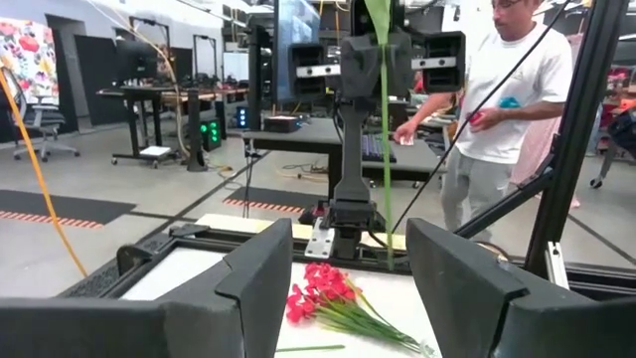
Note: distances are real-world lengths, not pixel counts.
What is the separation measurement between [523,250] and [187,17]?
5.65 metres

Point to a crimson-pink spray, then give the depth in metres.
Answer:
(320, 291), 0.525 metres

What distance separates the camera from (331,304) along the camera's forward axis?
0.51 m

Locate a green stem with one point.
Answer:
(386, 118)

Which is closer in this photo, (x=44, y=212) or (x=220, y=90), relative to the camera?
(x=44, y=212)

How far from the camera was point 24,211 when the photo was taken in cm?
276.0

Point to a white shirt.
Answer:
[512, 81]

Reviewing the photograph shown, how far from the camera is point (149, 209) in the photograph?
2.95 meters

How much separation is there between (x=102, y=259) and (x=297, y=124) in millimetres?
1749

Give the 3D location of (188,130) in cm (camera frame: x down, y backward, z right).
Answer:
(-67.1, -418.8, -172.4)

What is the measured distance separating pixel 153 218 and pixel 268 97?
2.05 m

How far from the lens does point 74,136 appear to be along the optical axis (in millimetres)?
5276

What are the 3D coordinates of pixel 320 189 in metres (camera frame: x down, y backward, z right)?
(0.081, -3.635, -0.001)

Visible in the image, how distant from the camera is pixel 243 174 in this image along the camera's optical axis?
159.44 inches

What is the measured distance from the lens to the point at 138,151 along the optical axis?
4281 mm

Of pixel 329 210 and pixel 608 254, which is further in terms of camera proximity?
pixel 608 254

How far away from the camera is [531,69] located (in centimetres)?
139.7

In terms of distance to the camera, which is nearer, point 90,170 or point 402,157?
point 402,157

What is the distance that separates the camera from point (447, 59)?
13.44 inches

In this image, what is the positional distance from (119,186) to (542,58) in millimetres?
3794
